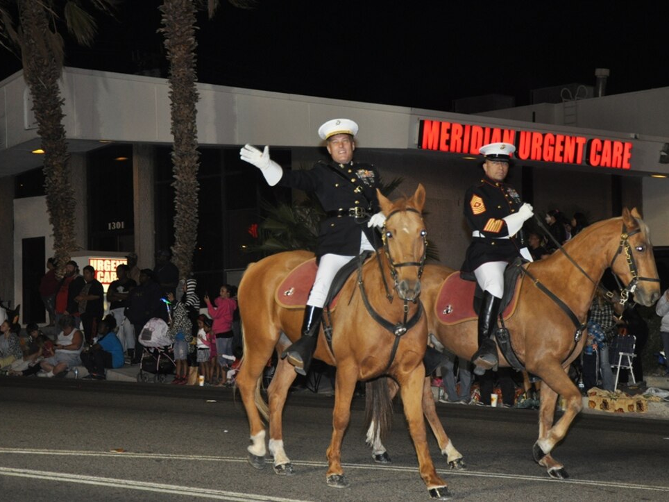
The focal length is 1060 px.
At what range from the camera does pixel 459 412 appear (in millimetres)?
14830

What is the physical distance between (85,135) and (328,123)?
49.6ft

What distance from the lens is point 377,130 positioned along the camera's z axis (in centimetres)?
2326

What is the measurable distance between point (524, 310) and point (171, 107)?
48.3ft

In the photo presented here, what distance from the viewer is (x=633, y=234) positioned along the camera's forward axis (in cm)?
960

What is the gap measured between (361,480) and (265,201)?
58.1ft

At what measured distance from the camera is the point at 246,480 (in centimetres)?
859

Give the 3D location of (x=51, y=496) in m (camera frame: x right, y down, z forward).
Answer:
(-2.09, 1.81, 7.84)

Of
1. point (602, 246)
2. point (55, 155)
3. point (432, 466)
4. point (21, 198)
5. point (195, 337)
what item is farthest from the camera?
point (21, 198)

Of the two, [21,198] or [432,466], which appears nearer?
[432,466]

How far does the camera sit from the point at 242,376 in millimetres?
9957

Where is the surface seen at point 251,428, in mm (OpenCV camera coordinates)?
(-740, 1579, 9487)

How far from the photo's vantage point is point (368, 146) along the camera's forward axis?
2316 centimetres

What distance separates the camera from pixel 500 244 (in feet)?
34.2

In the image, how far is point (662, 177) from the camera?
98.1ft

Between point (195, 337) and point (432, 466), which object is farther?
point (195, 337)

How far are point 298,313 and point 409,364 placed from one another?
4.42 feet

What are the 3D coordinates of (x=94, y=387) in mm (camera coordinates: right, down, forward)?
(-4159, 2360, 18478)

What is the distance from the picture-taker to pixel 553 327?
9709mm

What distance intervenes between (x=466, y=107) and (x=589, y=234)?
97.1 ft

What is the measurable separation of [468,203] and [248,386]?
9.23 feet

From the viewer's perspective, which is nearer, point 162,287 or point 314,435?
point 314,435

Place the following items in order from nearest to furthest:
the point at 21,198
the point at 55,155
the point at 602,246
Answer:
the point at 602,246 → the point at 55,155 → the point at 21,198
